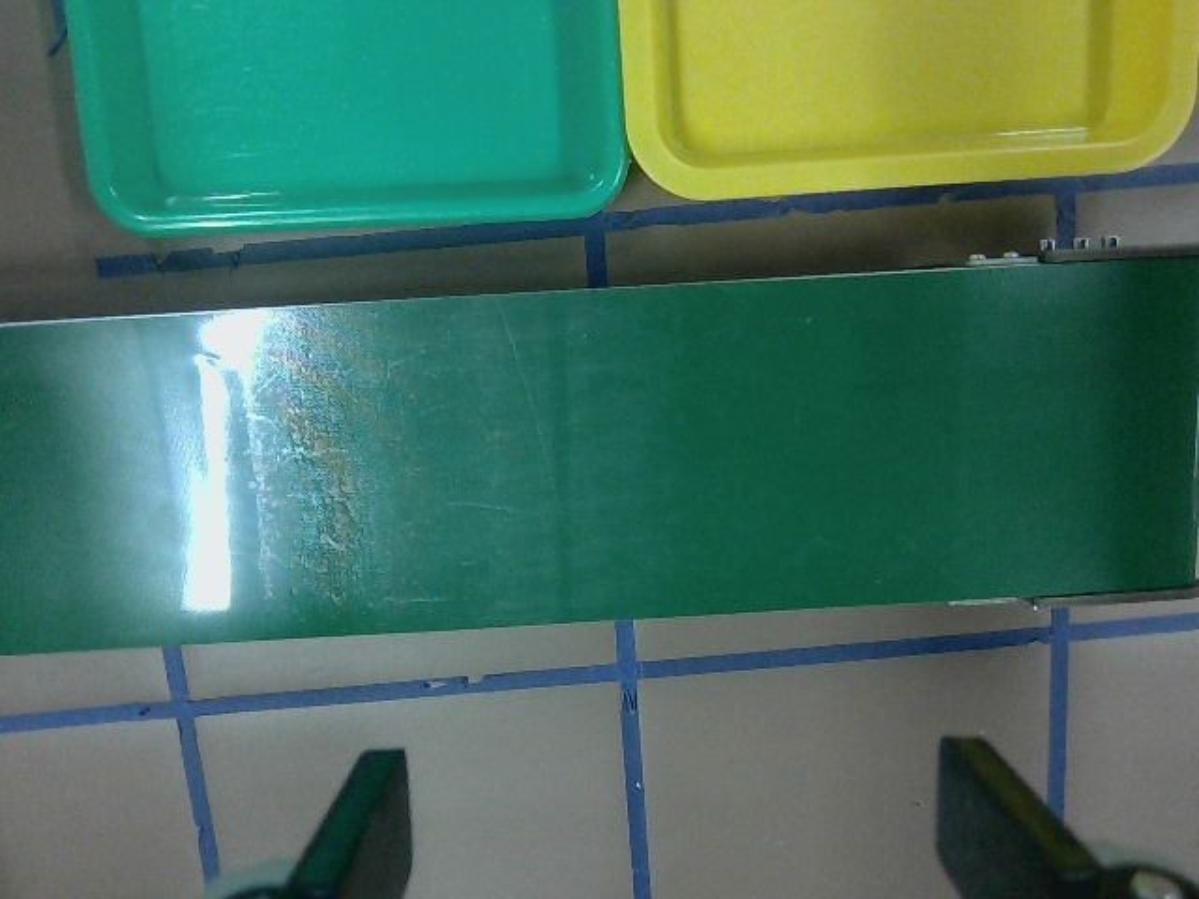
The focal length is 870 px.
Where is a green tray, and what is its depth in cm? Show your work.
Position in the image: (248, 113)
Opposite edges: (81, 117), (621, 117)
Apparent size = 621 - 81 = 540 px
Actual size ≈ 24.9 cm
Distance from the camera = focal length * actual size / apparent size = 870 * 24.9 / 540 = 40.1 cm
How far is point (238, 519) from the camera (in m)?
0.386
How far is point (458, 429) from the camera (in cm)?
38.0
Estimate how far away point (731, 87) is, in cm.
41.9
